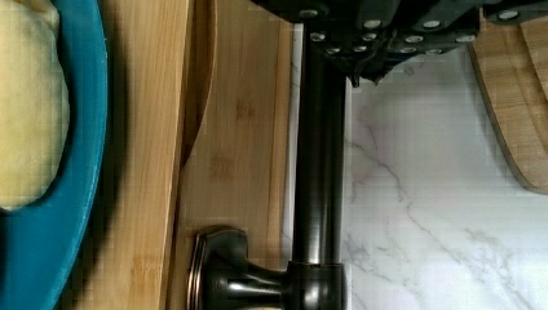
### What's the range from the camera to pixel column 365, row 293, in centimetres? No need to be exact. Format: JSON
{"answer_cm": 22}

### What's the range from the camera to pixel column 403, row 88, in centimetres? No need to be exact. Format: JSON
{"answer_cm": 23}

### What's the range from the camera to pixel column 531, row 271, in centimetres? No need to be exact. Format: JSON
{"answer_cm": 20}

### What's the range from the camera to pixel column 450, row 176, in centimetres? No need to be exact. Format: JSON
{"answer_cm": 21}

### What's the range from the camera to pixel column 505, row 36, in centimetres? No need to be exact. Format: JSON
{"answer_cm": 21}

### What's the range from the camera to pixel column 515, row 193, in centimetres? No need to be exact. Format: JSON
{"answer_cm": 20}

